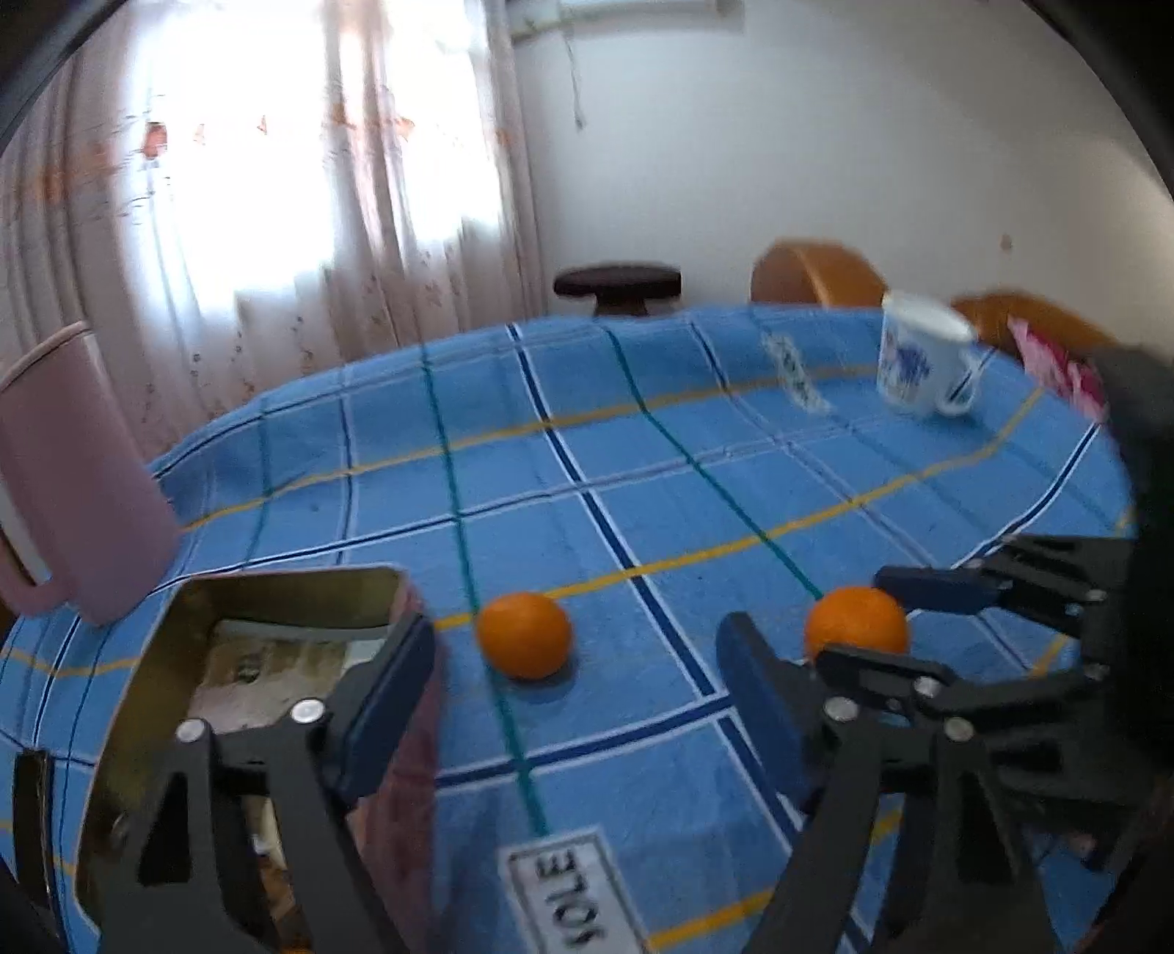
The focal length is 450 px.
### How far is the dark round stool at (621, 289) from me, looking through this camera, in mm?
about 1827 millimeters

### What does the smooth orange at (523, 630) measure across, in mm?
about 36 millimeters

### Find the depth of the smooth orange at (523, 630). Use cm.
about 16.7 centimeters

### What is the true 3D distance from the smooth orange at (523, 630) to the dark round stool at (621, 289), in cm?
about 194.8 centimeters

